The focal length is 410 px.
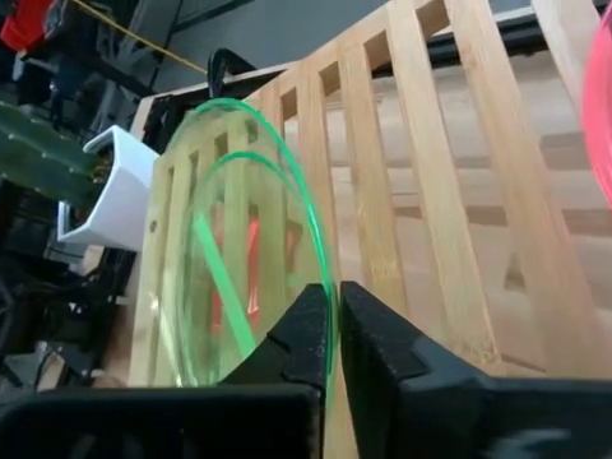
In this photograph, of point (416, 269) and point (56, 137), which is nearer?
point (416, 269)

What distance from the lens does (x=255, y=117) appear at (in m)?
0.232

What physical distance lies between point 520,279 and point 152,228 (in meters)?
0.253

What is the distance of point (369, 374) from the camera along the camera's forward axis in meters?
0.073

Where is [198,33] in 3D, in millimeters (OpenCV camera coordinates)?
(-780, -1411, 2941)

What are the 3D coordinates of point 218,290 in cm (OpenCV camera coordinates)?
(-4.4, 3.0, 20.4)

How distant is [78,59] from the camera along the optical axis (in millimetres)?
2306

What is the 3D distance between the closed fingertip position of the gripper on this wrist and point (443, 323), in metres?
0.044

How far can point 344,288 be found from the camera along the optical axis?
9.9cm

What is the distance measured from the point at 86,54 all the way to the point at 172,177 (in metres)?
2.570

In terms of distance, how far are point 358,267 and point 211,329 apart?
8.4cm

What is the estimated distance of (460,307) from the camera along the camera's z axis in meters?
0.131

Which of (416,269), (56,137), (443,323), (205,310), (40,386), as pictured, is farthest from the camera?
(40,386)

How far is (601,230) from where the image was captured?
263 millimetres

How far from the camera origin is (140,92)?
2.639m

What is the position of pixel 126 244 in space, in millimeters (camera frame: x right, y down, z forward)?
(-207, 17, 467)

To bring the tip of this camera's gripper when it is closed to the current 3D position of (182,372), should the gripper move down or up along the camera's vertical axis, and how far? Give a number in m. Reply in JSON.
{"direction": "down", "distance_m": 0.054}

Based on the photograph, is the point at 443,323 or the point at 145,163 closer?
the point at 443,323

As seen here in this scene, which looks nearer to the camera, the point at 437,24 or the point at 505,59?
the point at 505,59

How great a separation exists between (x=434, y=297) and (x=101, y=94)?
385.9cm

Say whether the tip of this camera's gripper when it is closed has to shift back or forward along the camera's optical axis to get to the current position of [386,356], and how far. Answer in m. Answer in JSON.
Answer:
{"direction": "back", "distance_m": 0.043}

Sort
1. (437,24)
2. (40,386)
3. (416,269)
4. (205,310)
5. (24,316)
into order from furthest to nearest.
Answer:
1. (40,386)
2. (24,316)
3. (416,269)
4. (205,310)
5. (437,24)

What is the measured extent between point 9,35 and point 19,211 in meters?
2.154

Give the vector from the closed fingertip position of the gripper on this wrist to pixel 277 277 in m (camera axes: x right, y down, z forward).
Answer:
(-0.019, 0.002, 0.067)

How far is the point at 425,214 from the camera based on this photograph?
147mm

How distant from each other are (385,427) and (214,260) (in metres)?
0.161

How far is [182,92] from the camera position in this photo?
2.188 ft
